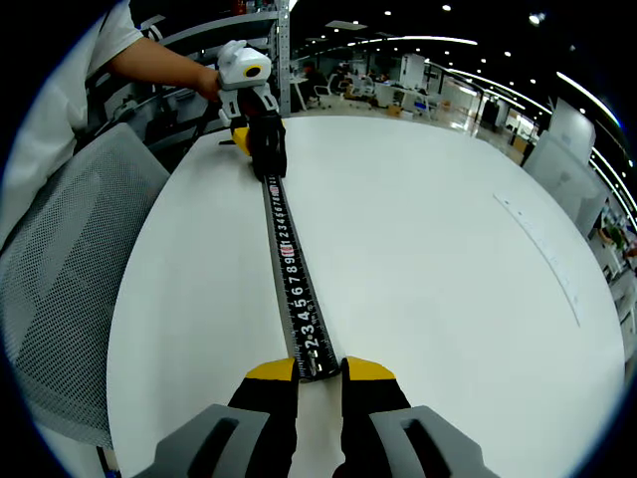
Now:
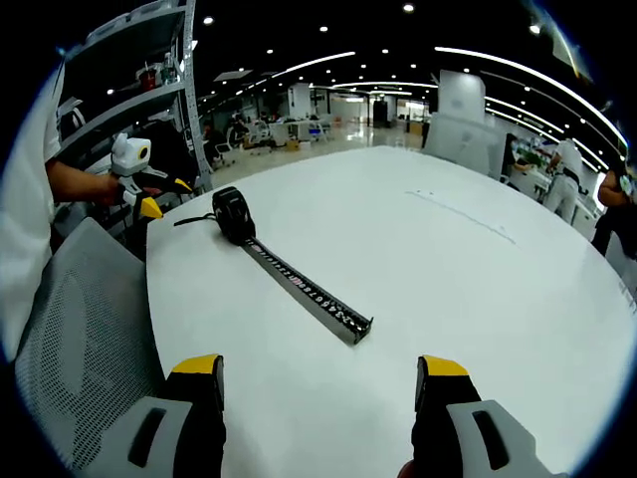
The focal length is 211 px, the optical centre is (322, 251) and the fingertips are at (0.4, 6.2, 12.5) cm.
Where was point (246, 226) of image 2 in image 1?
[275, 159]
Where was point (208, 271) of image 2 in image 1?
[215, 203]
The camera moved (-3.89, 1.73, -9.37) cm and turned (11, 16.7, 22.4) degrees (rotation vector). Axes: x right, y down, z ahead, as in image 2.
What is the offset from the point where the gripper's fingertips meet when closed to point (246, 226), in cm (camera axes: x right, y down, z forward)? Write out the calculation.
In image 1: (275, 159)
Lens distortion: small
With the camera's turn undone = (275, 159) rotated by (-11, -16.7, -22.4) degrees = (182, 233)
Parallax in x = 182 - 246 = -64 px
Pixels from centre = 182 - 322 = -140 px
Depth = (focal length · move right - pixels from centre · move ahead) / parallax = (211 · (-3.89) - (-140) · (-9.37)) / (-64) = (-820.79 - 1311.8) / (-64) = -2132.59 / (-64) = 33.3 cm
Right of the camera ≈ -12.7 cm
Down from the camera ≈ -4.1 cm
From the fingertips = (right, down, depth) - fingertips = (-12.7, -4.1, 33.3) - (0.4, 6.2, 12.5) = (-13.1, -10.3, 20.8) cm
If I closed now, would that point be between the fingertips? no
